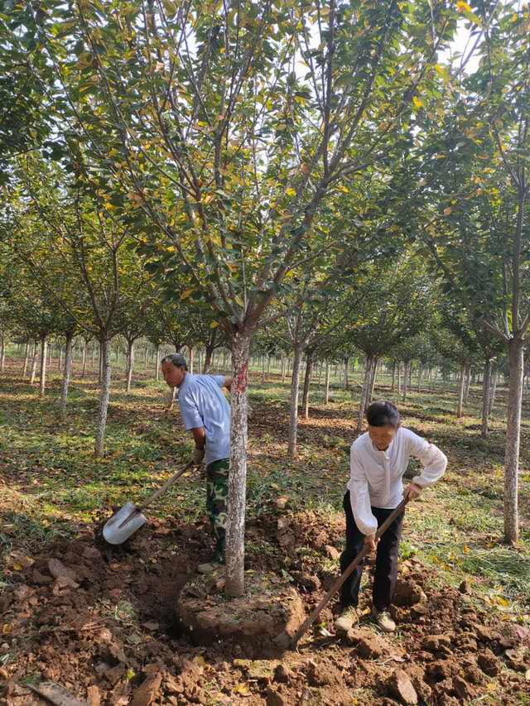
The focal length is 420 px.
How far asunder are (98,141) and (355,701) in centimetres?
458

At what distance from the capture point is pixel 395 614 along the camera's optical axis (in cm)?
360

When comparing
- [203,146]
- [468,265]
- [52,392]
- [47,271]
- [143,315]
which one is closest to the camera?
[203,146]

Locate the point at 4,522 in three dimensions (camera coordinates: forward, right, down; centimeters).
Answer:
(436, -268, 175)

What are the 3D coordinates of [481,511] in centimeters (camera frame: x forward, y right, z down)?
(653, 334, 245)

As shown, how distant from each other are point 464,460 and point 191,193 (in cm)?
961

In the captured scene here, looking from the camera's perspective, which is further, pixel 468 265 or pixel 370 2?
pixel 468 265

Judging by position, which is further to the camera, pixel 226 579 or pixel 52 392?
pixel 52 392

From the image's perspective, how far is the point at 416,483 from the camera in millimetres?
3363

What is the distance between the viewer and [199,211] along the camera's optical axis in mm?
3193

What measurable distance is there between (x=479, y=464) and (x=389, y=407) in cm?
826

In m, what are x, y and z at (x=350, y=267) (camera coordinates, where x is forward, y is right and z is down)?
(3.71, 0.75, -0.75)

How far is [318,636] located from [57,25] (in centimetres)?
508

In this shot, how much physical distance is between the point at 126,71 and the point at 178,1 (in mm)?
608

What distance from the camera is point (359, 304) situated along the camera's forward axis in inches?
352

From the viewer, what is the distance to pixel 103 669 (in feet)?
8.77

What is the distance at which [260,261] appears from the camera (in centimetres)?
371

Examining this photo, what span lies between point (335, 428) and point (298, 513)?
26.4ft

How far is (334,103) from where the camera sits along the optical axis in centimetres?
357

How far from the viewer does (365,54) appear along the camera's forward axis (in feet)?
10.1

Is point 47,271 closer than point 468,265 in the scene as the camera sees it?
No

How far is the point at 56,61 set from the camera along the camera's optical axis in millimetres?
3363

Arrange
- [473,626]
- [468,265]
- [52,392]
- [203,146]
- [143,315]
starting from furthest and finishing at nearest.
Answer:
[52,392]
[143,315]
[468,265]
[203,146]
[473,626]
